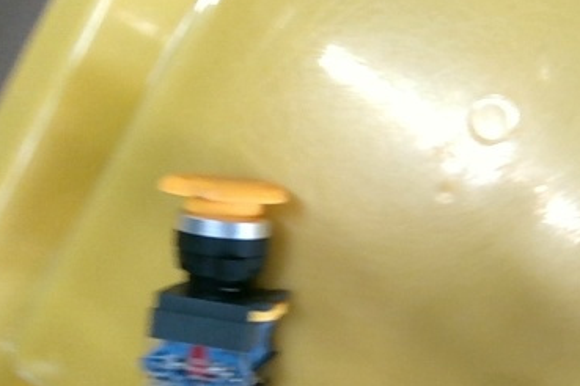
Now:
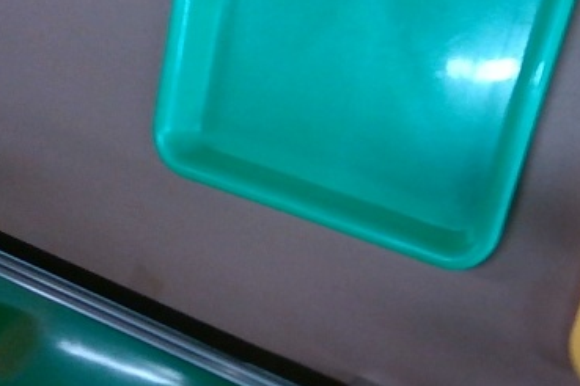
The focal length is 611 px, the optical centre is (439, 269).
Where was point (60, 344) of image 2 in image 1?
out of view
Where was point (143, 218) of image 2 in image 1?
out of view
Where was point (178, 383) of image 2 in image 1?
out of view
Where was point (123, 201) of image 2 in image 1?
out of view
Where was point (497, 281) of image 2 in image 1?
out of view
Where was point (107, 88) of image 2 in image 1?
out of view
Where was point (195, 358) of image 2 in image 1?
out of view
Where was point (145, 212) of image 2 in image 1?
out of view
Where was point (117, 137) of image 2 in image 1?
out of view
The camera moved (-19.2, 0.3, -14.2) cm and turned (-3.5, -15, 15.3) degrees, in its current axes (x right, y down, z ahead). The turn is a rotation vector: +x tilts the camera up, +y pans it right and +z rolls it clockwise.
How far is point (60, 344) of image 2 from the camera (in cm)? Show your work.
Same point in image 1: out of view, so can't triangulate
Estimated depth ≈ 42.1 cm
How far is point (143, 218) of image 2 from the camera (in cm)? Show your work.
Same point in image 1: out of view, so can't triangulate
Estimated depth ≈ 46.4 cm
